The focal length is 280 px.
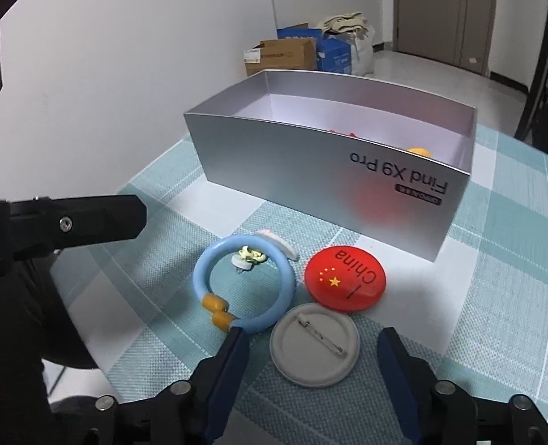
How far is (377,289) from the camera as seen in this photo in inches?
4.92

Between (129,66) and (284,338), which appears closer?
(284,338)

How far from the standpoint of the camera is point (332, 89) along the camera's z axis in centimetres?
20.3

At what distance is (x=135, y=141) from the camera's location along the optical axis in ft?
2.924

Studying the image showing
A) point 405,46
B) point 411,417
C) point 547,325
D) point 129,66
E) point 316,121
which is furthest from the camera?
point 405,46

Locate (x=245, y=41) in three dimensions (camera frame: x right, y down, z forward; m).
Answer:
(-0.155, -0.798, 1.023)

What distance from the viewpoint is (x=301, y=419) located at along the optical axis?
9.4 centimetres

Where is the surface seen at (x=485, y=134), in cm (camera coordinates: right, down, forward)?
(21.9, -10.5, 22.3)

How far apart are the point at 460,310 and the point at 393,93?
15.4cm

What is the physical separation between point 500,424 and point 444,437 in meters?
0.021

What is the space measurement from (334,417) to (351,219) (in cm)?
10.6

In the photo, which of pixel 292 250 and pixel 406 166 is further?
pixel 292 250

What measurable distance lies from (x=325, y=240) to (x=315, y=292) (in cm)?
4.0

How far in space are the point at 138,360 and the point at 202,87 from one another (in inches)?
42.89

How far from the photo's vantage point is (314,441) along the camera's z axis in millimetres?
86

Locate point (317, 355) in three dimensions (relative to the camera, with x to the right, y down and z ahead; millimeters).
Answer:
(18, 59, 112)

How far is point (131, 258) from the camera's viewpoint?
0.588 ft

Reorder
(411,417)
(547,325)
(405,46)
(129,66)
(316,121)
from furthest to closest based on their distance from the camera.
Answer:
1. (405,46)
2. (129,66)
3. (316,121)
4. (547,325)
5. (411,417)

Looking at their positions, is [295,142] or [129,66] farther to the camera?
[129,66]

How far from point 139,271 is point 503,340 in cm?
22.1

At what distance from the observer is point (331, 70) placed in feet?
3.735

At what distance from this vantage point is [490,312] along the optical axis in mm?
105

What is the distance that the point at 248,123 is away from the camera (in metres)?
0.150
